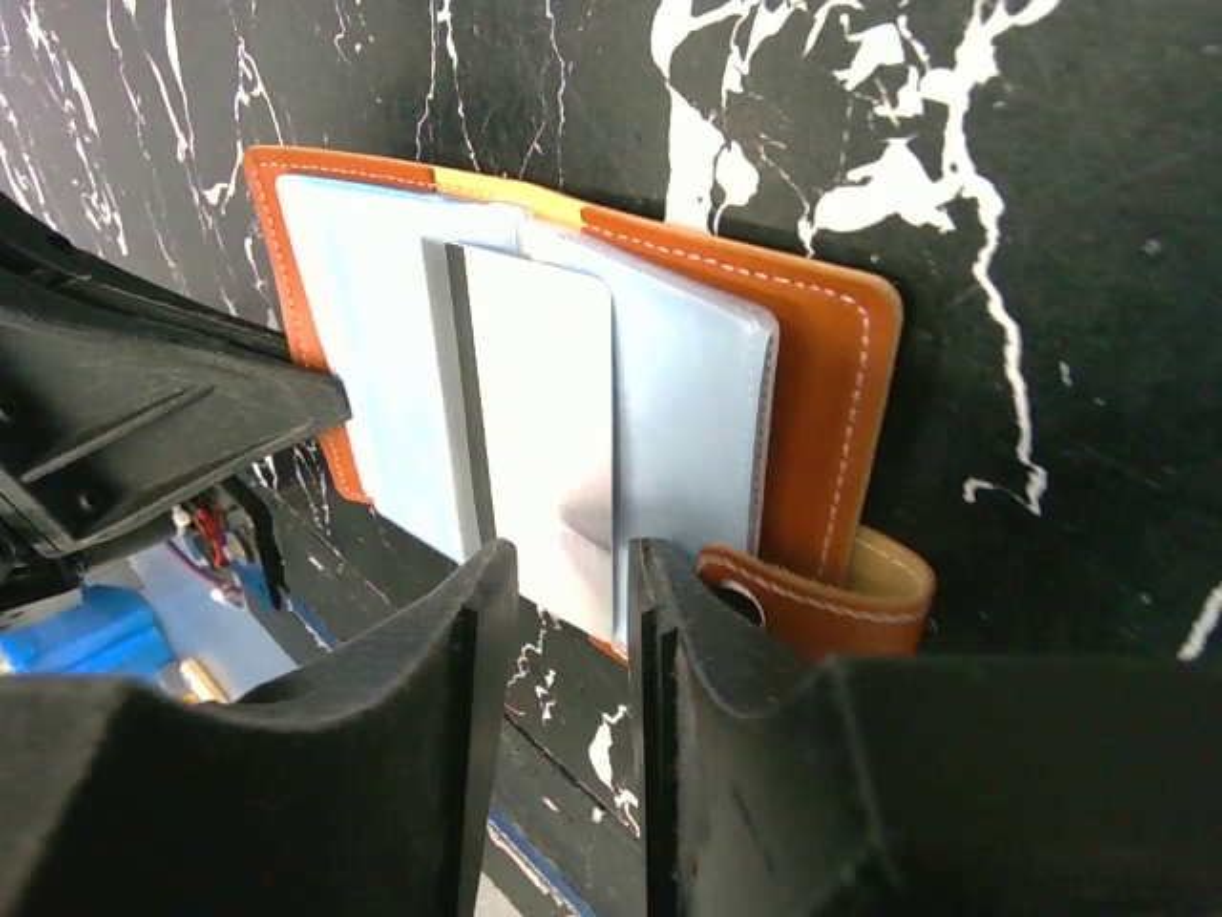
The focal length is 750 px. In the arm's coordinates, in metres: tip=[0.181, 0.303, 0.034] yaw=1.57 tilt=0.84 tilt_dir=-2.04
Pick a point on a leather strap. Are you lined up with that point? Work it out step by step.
Leather strap: at (821, 593)
Going straight down, the gripper lands at: (596, 535)
Error right in the image ≈ 0.052 m
Error up in the image ≈ 0.020 m (as if seen from straight overhead; perspective puts the point's pixel below the landing spot)
Image right, in the arm's axes = (cos(yaw), sin(yaw)) = (cos(1.57), sin(1.57)) = (0.001, 1.000)
Image up, in the arm's axes = (-sin(yaw), cos(yaw)) = (-1.000, 0.001)
Move = error right · image right + error up · image up = 0.052 · (0.001, 1.000) + 0.020 · (-1.000, 0.001) = (-0.020, 0.052) m
Goal = tip + move = (0.181, 0.303) + (-0.020, 0.052) = (0.161, 0.355) m
Length of the move = √((-0.020)² + 0.052²) = 0.056 m
Lined up (within 0.02 m)? 0.056 ≥ 0.02, so no
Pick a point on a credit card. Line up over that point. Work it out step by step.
Credit card: at (545, 411)
Going straight down, the gripper lands at: (596, 535)
Error right in the image ≈ -0.013 m
Error up in the image ≈ 0.024 m
Image right, in the arm's axes = (cos(yaw), sin(yaw)) = (cos(1.57), sin(1.57)) = (0.001, 1.000)
Image up, in the arm's axes = (-sin(yaw), cos(yaw)) = (-1.000, 0.001)
Move = error right · image right + error up · image up = -0.013 · (0.001, 1.000) + 0.024 · (-1.000, 0.001) = (-0.024, -0.013) m
Goal = tip + move = (0.181, 0.303) + (-0.024, -0.013) = (0.157, 0.290) m
Length of the move = √((-0.024)² + (-0.013)²) = 0.027 m
Lined up before the move (within 0.02 m)? 0.027 ≥ 0.02, so no
